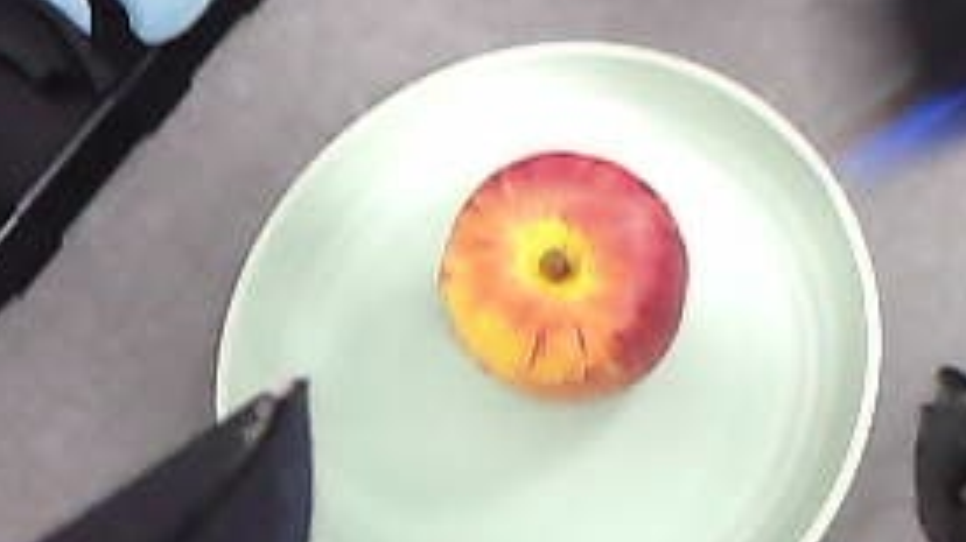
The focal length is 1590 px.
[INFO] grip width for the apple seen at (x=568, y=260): 7.1 centimetres.
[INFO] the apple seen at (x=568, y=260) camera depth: 45.0 centimetres.
